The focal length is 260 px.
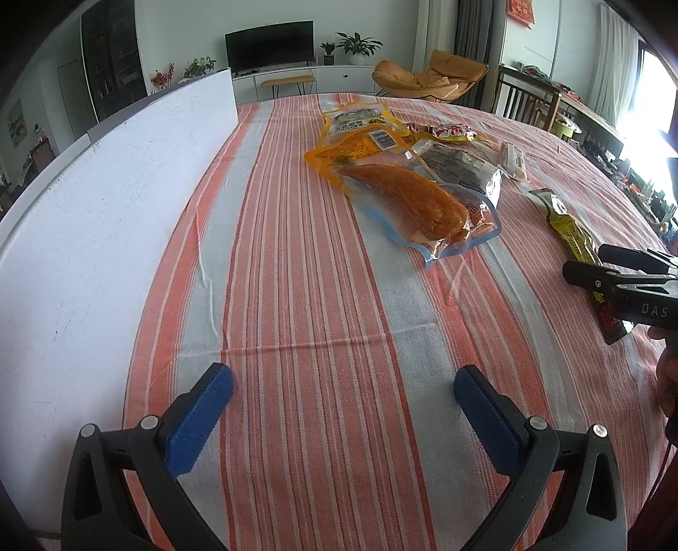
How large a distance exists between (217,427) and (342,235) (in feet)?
0.42

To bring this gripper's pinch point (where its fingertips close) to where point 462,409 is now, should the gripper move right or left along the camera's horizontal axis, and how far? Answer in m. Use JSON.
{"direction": "right", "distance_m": 0.051}

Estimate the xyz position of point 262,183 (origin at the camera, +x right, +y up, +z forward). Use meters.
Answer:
(-0.069, 0.093, 0.203)

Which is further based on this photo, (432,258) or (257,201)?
(257,201)

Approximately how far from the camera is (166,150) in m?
0.14

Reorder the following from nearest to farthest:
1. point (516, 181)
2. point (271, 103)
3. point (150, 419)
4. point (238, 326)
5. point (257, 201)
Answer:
point (150, 419) → point (238, 326) → point (257, 201) → point (516, 181) → point (271, 103)

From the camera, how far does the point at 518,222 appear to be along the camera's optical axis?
0.18 meters

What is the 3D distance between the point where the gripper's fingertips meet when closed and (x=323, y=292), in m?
0.04

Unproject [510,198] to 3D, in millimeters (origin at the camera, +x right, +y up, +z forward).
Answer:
(160, 89, 199)

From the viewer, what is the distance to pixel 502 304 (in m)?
0.13

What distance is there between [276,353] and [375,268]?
71mm

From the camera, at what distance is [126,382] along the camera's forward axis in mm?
99

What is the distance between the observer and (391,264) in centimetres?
14.7

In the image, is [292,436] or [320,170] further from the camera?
[320,170]

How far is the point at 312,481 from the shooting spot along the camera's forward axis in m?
0.08

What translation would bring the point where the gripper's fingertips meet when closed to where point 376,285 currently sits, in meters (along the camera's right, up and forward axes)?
(0.019, 0.038, 0.008)

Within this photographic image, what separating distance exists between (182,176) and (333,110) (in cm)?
24.7

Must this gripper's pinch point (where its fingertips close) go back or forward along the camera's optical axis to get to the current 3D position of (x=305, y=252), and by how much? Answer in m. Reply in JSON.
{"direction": "forward", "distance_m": 0.022}

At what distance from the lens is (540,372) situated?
0.343 ft

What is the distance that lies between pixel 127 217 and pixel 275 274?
0.10m

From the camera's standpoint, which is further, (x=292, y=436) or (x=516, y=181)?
(x=516, y=181)

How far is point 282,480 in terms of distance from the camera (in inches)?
3.23

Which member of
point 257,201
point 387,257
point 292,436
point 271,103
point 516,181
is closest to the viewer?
point 292,436

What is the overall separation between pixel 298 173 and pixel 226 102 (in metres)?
0.19

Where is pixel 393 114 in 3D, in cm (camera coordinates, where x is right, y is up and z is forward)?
(7.6, 26.7, 32.2)

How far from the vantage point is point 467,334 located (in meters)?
0.12

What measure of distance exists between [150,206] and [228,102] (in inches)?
9.50
